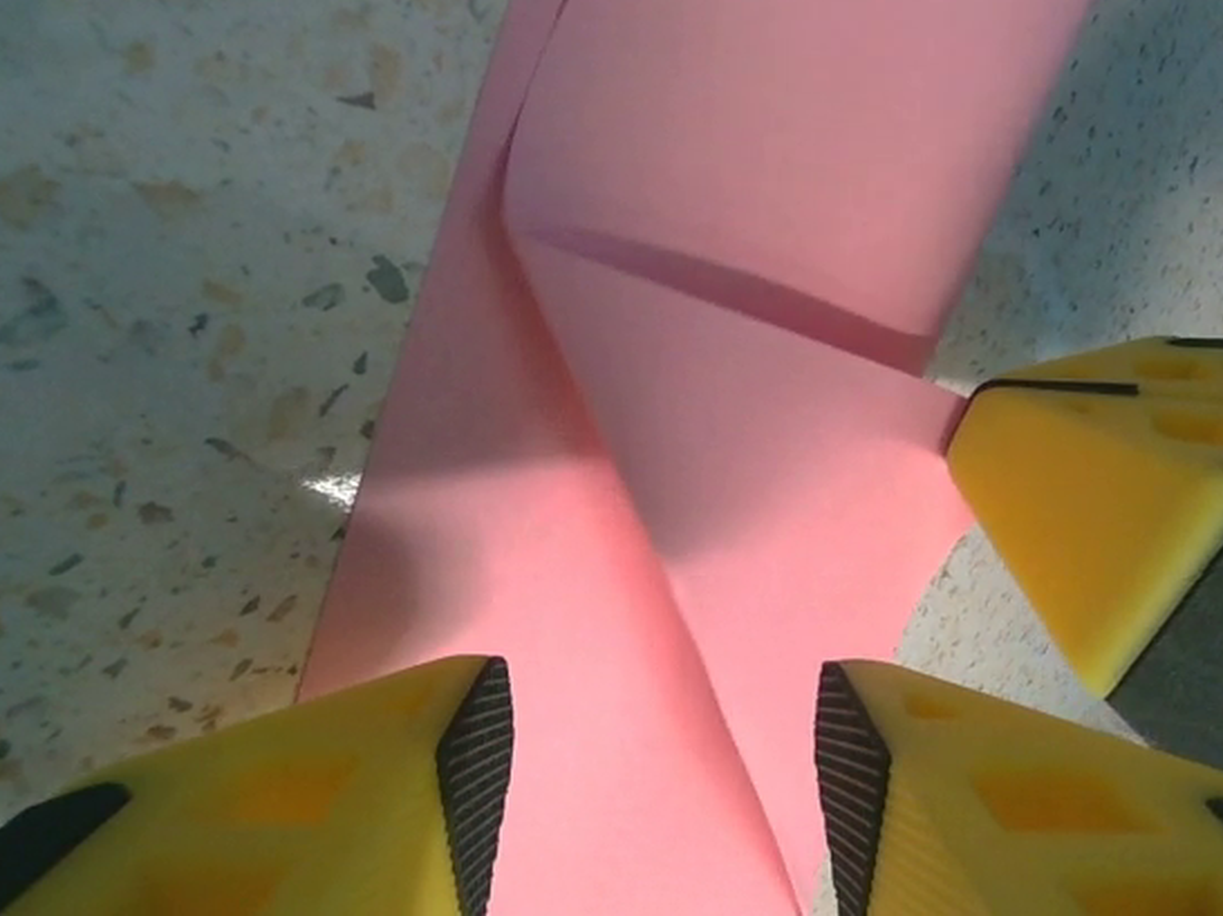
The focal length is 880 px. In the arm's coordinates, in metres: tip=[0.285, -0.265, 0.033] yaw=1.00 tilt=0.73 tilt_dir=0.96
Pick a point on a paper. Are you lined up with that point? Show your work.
Paper: pixel (659, 484)
Where the gripper would land, going straight down: (542, 588)
Offset right in the image ≈ 0.017 m
Offset up in the image ≈ 0.009 m
Image right, in the arm's axes = (cos(yaw), sin(yaw)) = (cos(1.00), sin(1.00)) = (0.540, 0.841)
Image up, in the arm's axes = (-sin(yaw), cos(yaw)) = (-0.841, 0.540)
Move = offset right × image right + offset up × image up = 0.017 × (0.540, 0.841) + 0.009 × (-0.841, 0.540) = (0.002, 0.019) m
New position = tip + move = (0.285, -0.265) + (0.002, 0.019) = (0.287, -0.246) m
Length of the move = √(0.002² + 0.019²) = 0.019 m
Lined up (within 0.02 m)? 0.019 < 0.02, so yes
